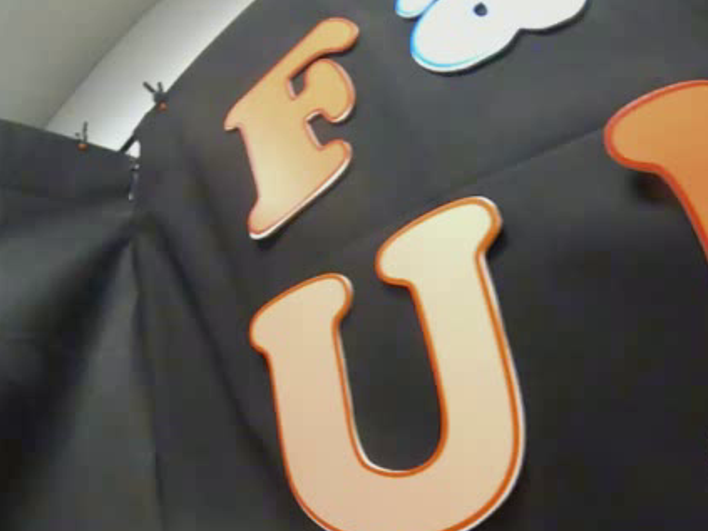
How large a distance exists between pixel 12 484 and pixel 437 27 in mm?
831

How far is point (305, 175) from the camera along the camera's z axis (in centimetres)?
55.6

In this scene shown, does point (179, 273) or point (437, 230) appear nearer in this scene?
point (437, 230)

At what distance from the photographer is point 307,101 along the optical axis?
0.588 metres

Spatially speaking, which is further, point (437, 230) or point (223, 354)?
point (223, 354)

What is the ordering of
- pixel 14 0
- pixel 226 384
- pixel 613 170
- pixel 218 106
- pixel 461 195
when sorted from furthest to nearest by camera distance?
1. pixel 14 0
2. pixel 218 106
3. pixel 226 384
4. pixel 461 195
5. pixel 613 170

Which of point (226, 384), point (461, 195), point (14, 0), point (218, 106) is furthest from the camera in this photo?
point (14, 0)

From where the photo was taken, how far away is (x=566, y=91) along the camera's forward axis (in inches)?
15.05

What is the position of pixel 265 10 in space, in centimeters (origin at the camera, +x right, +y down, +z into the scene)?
(-9.1, -42.6, 70.2)

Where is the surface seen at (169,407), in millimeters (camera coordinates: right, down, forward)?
(-229, 201, 623)

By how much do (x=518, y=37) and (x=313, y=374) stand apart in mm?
395

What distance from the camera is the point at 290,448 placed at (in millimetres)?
467

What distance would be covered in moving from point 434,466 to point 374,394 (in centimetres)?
8.7

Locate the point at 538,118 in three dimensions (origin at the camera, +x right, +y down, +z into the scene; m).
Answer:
(0.151, -0.135, 0.395)

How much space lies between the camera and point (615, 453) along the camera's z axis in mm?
306

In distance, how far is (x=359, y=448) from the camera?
1.395 ft

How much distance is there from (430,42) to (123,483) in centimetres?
72.8

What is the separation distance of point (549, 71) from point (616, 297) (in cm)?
20.6

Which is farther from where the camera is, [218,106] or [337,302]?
[218,106]

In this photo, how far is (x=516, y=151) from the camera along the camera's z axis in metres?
0.401

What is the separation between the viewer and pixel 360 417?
0.434 metres

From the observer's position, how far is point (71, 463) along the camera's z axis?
63.0cm

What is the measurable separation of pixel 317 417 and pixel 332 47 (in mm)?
451
